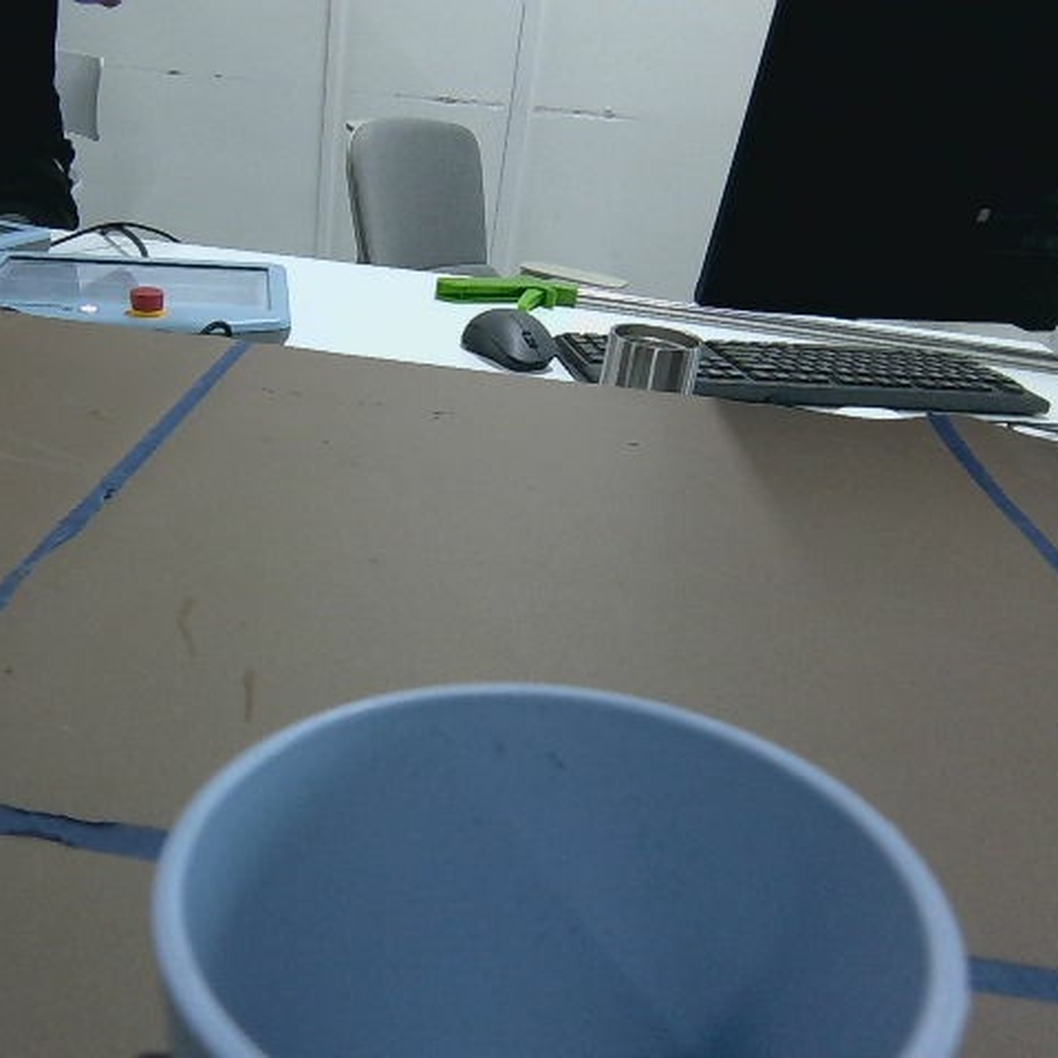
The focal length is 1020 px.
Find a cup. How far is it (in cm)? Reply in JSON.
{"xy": [477, 869], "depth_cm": 15.1}
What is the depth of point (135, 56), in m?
2.383
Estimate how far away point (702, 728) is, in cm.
13.8
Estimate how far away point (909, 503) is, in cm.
47.9
